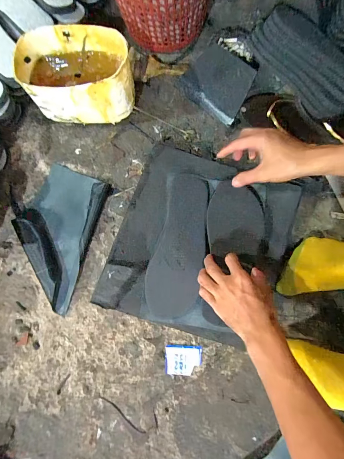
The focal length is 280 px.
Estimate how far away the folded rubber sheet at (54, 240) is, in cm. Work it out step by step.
Edges: (100, 180), (54, 312)
Real size ≈ 27.7 cm
Size in pixels = √((100 - 54)² + (312 - 180)²) = 140 px
Distance = focal length · real size / size in pixels = 280 · 27.7 / 140 = 55.4 cm
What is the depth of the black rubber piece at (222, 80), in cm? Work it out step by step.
Edges: (189, 65), (243, 101)
Real size ≈ 13.7 cm
Size in pixels = √((243 - 189)² + (101 - 65)²) = 65 px
Distance = focal length · real size / size in pixels = 280 · 13.7 / 65 = 59.0 cm
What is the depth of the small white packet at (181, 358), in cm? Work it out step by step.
Edges: (165, 360), (201, 360)
Real size ≈ 6.7 cm
Size in pixels = 201 - 165 = 36 px
Distance = focal length · real size / size in pixels = 280 · 6.7 / 36 = 52.1 cm
